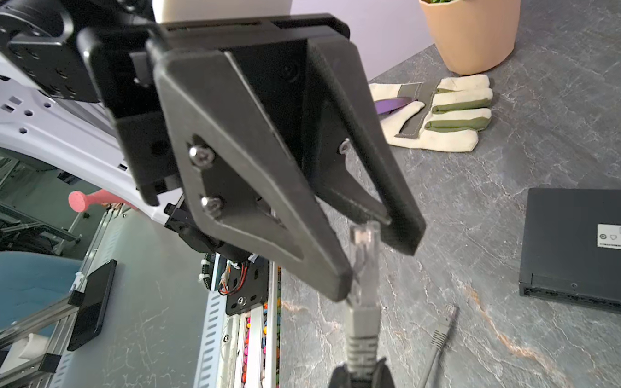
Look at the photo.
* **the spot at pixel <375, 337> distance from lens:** 3.3 inches
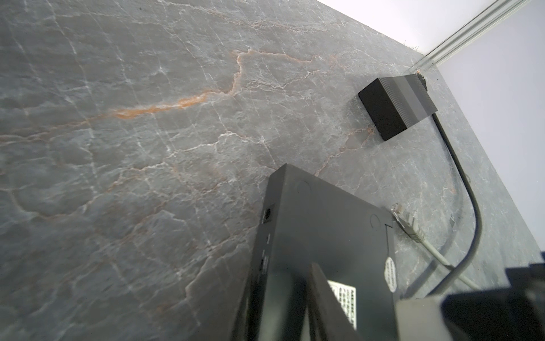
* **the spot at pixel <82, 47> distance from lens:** 4.2 inches
